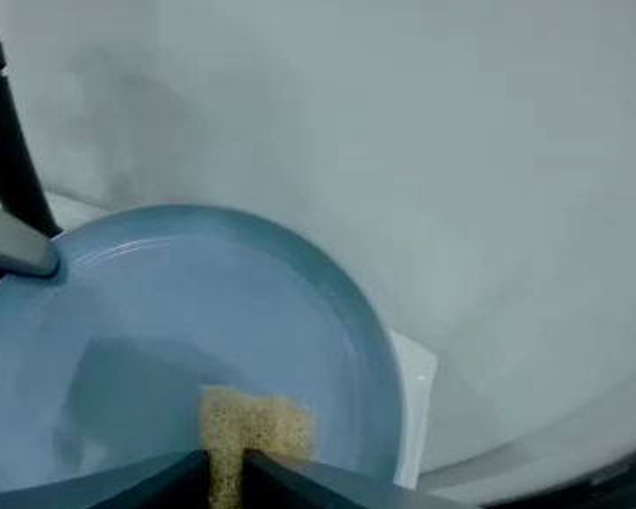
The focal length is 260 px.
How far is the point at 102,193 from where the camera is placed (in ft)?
0.668

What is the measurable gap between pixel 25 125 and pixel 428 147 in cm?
37.0

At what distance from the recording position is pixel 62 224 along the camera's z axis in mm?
181

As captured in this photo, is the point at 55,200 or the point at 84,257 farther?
the point at 55,200

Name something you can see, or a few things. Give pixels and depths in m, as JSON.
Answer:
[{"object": "sponge", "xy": [254, 425], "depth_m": 0.098}]

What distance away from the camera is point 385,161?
5.93 inches

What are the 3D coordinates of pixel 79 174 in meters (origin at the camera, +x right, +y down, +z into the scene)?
(-0.223, -0.097, 0.195)

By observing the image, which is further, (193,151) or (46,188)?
(46,188)

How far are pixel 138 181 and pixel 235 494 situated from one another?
0.236 metres

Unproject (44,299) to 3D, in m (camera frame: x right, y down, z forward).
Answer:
(-0.162, 0.018, 0.102)

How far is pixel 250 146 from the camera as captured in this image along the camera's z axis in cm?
16.3

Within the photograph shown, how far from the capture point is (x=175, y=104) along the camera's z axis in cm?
15.6

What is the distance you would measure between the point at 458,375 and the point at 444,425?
3.12 inches

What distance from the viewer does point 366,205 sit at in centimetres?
16.5

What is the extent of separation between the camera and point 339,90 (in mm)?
138

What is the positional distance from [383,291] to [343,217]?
0.058 metres

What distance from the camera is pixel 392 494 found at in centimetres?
6.2

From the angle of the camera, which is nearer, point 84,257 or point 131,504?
point 131,504
